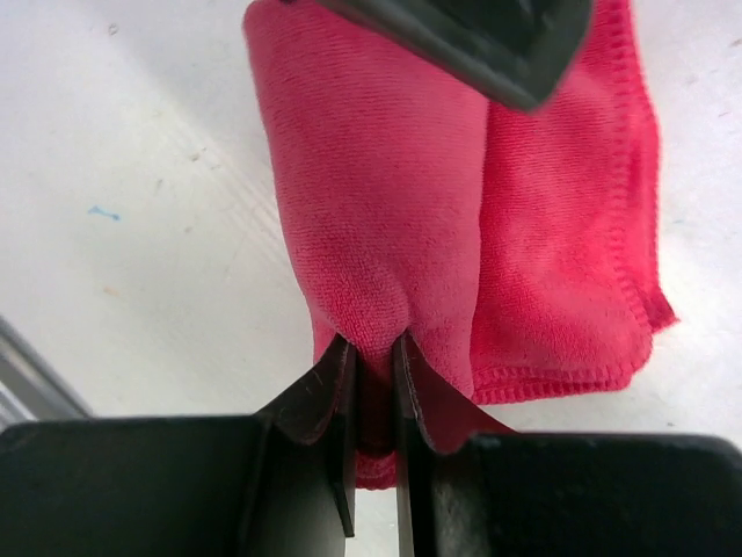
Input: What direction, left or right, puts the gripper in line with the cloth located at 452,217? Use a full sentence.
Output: Measured against the claw, the cloth located at 452,217 lies right.
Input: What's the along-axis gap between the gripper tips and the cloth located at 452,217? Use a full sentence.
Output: In the gripper's forward direction, the gap from the tips to the cloth located at 452,217 measures 14 mm.
